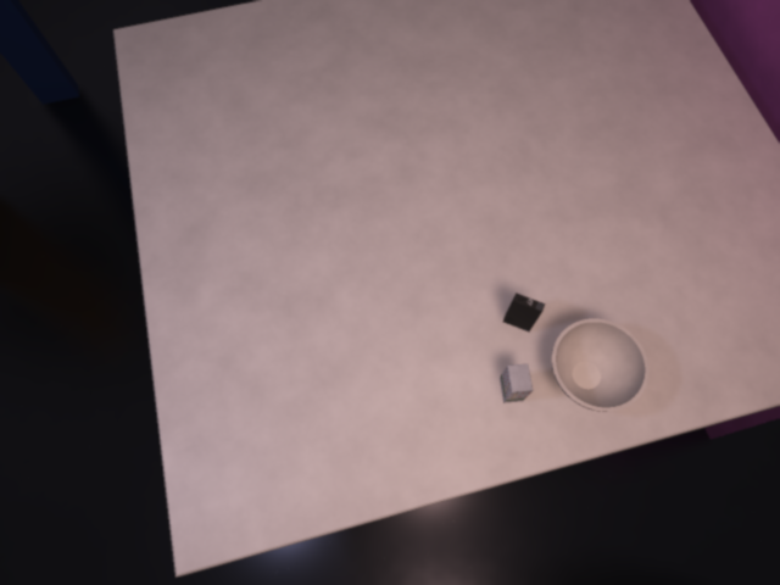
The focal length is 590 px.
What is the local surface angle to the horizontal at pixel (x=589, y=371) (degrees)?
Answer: 1
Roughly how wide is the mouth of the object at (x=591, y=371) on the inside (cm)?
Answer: 10
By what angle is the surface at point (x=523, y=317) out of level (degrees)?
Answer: 90
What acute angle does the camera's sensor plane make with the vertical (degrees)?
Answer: 68
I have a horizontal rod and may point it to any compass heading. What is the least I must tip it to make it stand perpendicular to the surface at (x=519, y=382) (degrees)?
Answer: 90
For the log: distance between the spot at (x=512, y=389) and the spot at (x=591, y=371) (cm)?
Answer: 13
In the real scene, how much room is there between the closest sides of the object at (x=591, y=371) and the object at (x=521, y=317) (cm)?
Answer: 3
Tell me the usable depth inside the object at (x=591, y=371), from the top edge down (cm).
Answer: 5
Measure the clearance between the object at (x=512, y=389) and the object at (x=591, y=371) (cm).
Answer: 3
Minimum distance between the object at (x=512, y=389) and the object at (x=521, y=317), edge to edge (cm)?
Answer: 6
